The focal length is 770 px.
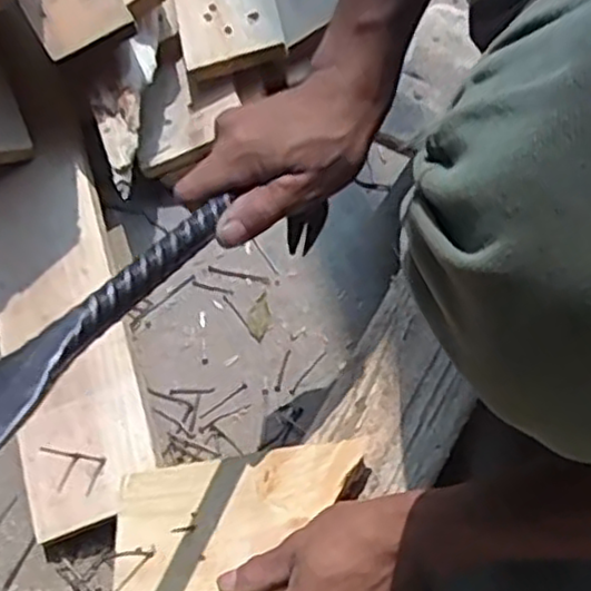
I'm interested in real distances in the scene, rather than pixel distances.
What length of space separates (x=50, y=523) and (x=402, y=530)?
0.311 m

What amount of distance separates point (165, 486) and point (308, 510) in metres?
0.109

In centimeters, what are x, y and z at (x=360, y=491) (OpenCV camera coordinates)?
(4.5, 13.6, 51.7)

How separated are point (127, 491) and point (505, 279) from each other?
17.32 inches

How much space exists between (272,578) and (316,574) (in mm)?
38

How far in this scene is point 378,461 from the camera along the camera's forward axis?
527mm

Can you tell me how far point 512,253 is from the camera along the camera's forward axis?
0.157m

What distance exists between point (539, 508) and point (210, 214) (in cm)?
23.4

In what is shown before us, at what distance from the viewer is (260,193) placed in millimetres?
420

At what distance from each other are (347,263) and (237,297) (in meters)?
0.105

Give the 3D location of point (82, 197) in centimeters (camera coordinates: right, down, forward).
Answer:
(-18.2, -8.1, 69.2)

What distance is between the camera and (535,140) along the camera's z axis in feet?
0.499

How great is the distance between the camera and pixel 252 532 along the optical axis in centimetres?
49.4

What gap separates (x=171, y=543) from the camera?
0.509 m

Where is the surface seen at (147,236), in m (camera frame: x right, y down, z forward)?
(-0.137, -0.052, 0.744)

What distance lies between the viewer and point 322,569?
430 mm

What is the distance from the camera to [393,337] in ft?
1.842

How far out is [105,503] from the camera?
0.595m
